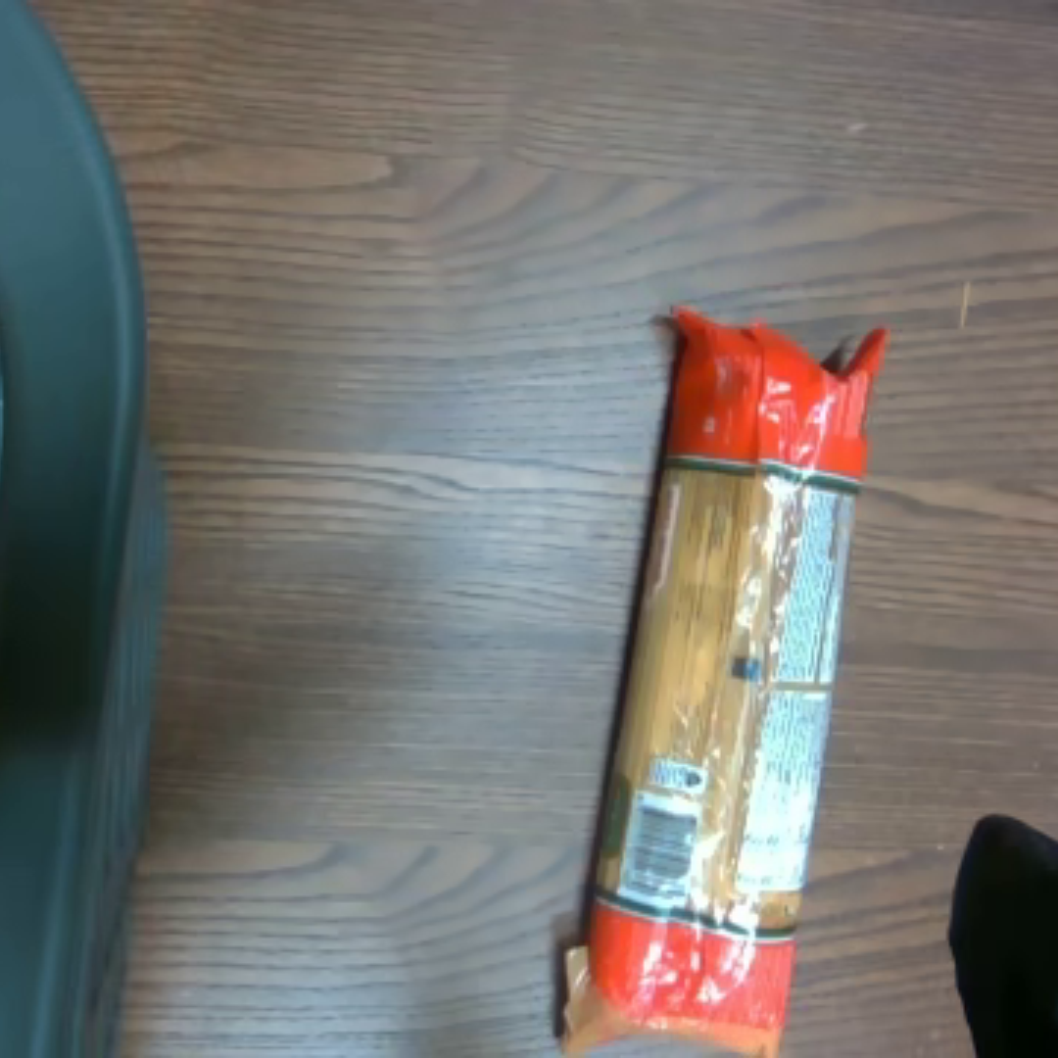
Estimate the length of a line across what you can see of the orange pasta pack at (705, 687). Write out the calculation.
Physical size ≈ 8.2 cm
Edges: (620, 675), (830, 706)
Apparent size = √((830 − 620)² + (706 − 675)²) = 212 px
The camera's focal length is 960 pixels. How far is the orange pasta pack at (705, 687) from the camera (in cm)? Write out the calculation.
Depth = focal length × physical size / apparent size = 960 × 8.2 / 212 = 37.1 cm
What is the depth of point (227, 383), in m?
0.389
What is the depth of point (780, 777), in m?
0.371
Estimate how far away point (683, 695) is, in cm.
38.0
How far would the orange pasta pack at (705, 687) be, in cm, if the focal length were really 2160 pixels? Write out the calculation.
Depth = focal length × physical size / apparent size = 2160 × 8.2 / 212 = 83.5 cm
